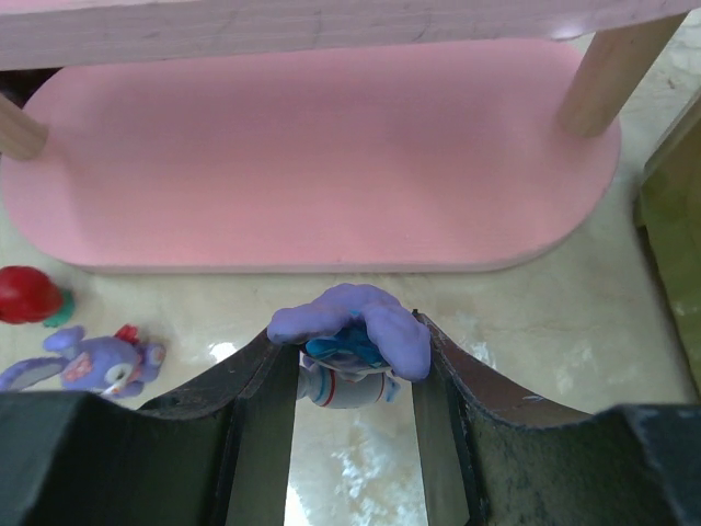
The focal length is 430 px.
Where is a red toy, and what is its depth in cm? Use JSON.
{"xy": [30, 300], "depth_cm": 24.1}
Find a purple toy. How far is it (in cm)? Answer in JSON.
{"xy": [113, 366], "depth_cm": 21.7}
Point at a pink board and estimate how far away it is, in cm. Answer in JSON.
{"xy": [405, 158], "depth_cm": 25.5}
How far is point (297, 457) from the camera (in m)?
0.235
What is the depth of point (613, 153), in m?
0.241
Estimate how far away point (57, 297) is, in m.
0.260
